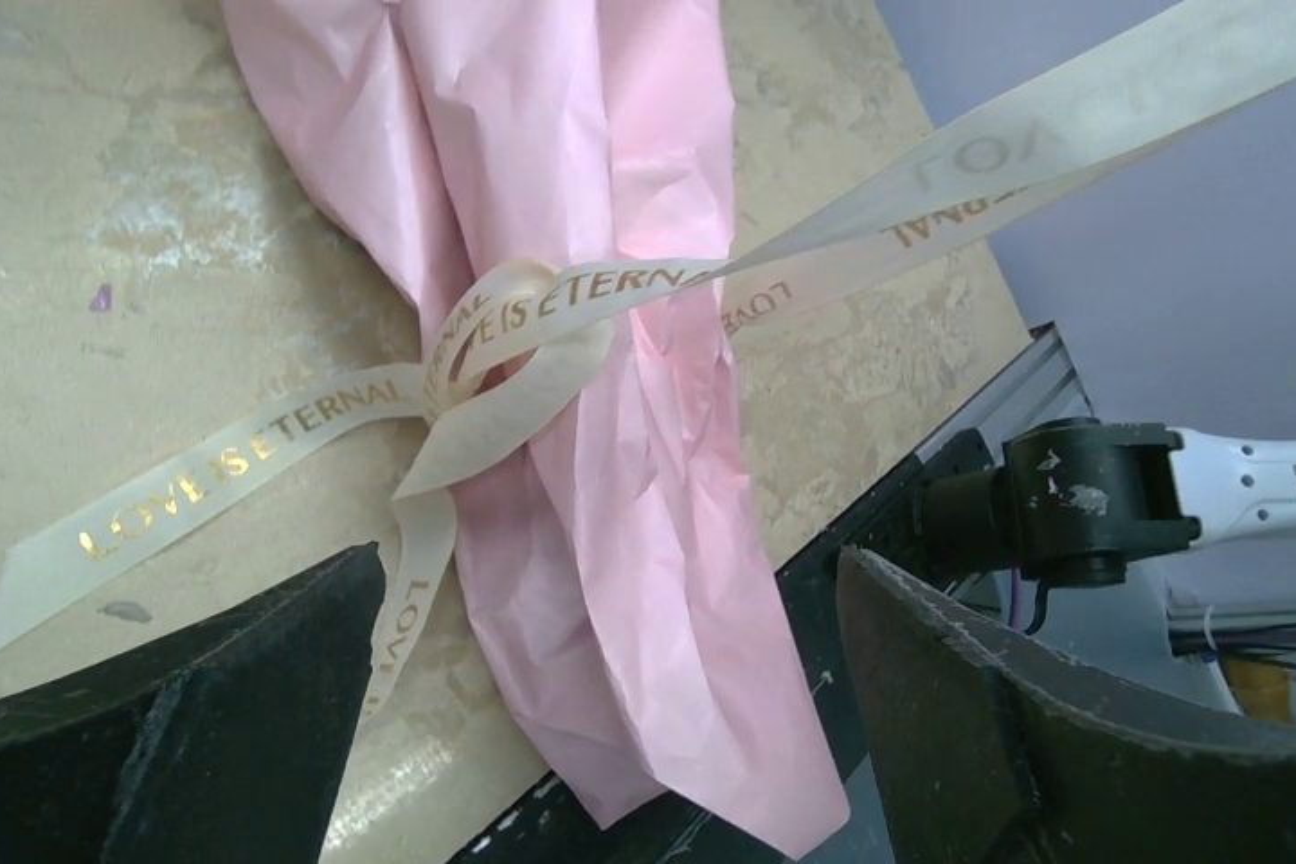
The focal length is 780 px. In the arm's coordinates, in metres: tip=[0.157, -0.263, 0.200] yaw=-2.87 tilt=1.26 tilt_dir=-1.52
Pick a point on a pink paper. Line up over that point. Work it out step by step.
Pink paper: at (503, 130)
Going straight down, the gripper lands at: (348, 638)
Error right in the image ≈ -0.003 m
Error up in the image ≈ 0.151 m
Image right, in the arm's axes = (cos(yaw), sin(yaw)) = (cos(-2.87), sin(-2.87)) = (-0.963, -0.268)
Image up, in the arm's axes = (-sin(yaw), cos(yaw)) = (0.268, -0.963)
Move = error right * image right + error up * image up = -0.003 * (-0.963, -0.268) + 0.151 * (0.268, -0.963) = (0.043, -0.145) m
New position = tip + move = (0.157, -0.263) + (0.043, -0.145) = (0.200, -0.408) m
Length of the move = sqrt(0.043^2 + (-0.145)^2) = 0.151 m
Lined up already (within 0.02 m)? 0.151 >= 0.02, so no
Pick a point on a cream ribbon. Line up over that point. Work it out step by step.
Cream ribbon: at (1208, 54)
Going straight down, the gripper lands at: (348, 638)
Error right in the image ≈ 0.089 m
Error up in the image ≈ 0.102 m
Image right, in the arm's axes = (cos(yaw), sin(yaw)) = (cos(-2.87), sin(-2.87)) = (-0.963, -0.268)
Image up, in the arm's axes = (-sin(yaw), cos(yaw)) = (0.268, -0.963)
Move = error right * image right + error up * image up = 0.089 * (-0.963, -0.268) + 0.102 * (0.268, -0.963) = (-0.058, -0.122) m
New position = tip + move = (0.157, -0.263) + (-0.058, -0.122) = (0.099, -0.385) m
Length of the move = sqrt((-0.058)^2 + (-0.122)^2) = 0.135 m
Lined up already (within 0.02 m)? 0.135 >= 0.02, so no
